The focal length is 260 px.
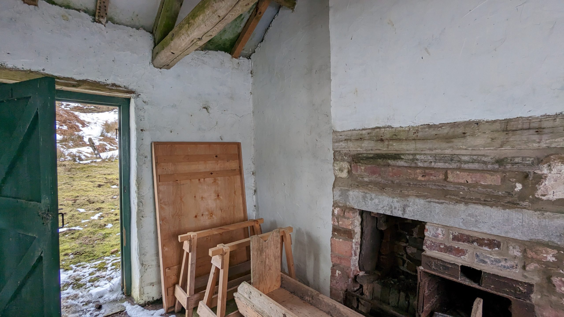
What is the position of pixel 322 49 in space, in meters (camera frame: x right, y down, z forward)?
(0.34, -0.91, 2.17)

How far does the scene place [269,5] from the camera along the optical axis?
100 inches

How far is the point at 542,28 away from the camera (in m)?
1.00

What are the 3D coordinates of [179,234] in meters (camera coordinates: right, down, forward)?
(-0.95, 0.71, 2.43)

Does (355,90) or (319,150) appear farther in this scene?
(319,150)

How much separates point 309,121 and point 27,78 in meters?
2.17

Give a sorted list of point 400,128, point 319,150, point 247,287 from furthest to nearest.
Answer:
point 319,150
point 247,287
point 400,128

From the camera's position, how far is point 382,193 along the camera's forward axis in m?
1.59

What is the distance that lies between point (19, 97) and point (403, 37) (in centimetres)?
241

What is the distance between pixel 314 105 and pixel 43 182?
197 cm

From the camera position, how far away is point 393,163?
1.55 meters

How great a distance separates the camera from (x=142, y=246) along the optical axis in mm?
2348

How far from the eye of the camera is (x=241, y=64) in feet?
9.70

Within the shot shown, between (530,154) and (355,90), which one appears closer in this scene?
(530,154)

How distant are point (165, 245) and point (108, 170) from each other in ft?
9.10

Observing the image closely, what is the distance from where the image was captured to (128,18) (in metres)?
2.22

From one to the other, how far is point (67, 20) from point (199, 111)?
1.19 metres

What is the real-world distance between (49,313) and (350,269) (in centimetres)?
203

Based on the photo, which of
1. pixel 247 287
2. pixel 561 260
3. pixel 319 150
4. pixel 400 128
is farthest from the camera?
pixel 319 150

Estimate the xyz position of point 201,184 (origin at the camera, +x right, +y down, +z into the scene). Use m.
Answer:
(-0.80, 0.26, 2.59)

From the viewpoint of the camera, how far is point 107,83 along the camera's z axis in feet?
7.10

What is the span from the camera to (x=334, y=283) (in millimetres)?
1939

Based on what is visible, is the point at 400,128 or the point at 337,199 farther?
the point at 337,199
